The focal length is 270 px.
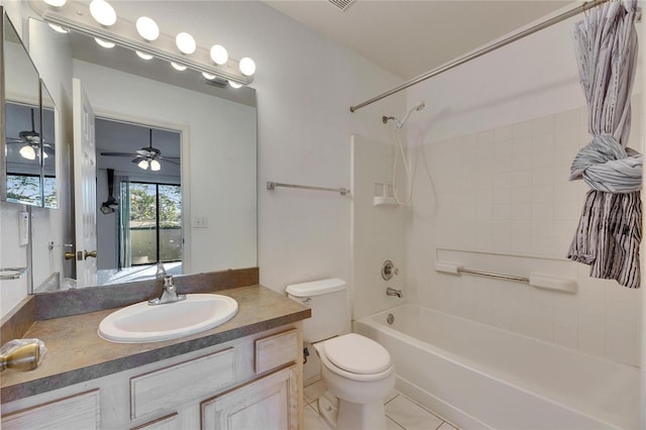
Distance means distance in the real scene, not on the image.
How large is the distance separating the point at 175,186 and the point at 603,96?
1792 millimetres

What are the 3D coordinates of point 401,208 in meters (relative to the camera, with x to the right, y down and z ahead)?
(0.72, -0.06, 2.46)

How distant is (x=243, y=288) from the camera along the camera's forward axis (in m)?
1.47

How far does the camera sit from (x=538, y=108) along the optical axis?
1.78 metres

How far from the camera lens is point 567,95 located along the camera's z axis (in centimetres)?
166

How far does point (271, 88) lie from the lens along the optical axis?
166 centimetres

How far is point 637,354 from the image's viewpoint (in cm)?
143

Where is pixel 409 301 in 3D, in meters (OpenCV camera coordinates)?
(0.80, 0.80, 2.47)

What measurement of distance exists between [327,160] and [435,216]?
1.10 metres

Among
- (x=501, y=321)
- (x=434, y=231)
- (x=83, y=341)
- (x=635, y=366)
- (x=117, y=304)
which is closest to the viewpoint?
(x=83, y=341)

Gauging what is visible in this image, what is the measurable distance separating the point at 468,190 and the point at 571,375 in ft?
4.29

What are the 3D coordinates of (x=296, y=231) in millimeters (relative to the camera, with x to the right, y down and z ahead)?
(-179, 112, 1780)

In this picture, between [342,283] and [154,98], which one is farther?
[342,283]

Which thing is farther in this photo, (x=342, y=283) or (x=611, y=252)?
(x=342, y=283)

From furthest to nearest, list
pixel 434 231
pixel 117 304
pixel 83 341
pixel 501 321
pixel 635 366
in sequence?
pixel 434 231 > pixel 501 321 > pixel 635 366 > pixel 117 304 > pixel 83 341

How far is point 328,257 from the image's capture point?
1.95 m

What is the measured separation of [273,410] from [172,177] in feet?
3.74

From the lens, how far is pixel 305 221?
1828mm

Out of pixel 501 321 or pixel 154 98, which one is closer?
pixel 154 98

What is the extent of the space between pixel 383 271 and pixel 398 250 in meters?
0.27

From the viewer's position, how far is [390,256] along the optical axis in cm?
234

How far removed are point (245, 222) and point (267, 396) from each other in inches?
34.5

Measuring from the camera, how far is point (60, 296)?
1031 millimetres
